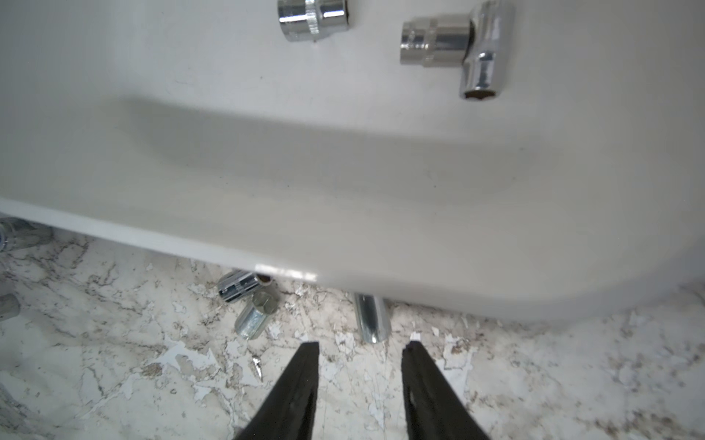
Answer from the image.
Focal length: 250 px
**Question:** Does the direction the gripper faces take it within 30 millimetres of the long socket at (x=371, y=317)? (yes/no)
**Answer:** Yes.

